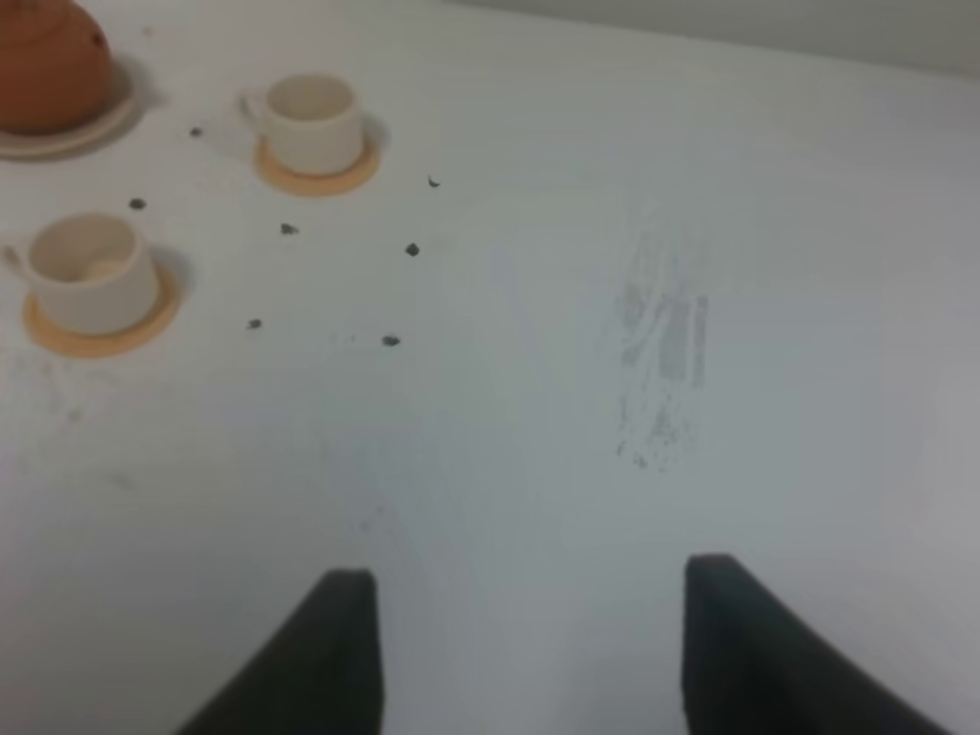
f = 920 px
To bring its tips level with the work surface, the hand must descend 22.6cm.
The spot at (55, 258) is 2.6cm above the work surface.
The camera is 33.6cm above the work surface.
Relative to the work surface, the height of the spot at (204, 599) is 0.0cm.
